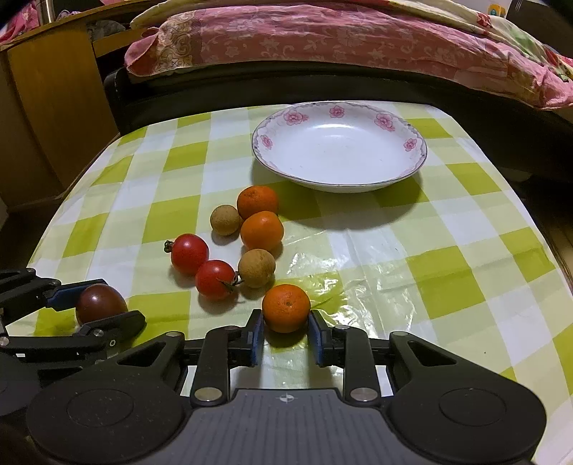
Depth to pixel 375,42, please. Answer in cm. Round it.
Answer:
The depth is 29 cm.
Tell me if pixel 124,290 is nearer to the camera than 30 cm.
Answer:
Yes
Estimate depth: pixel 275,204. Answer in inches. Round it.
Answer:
It's roughly 8 in from the lens.
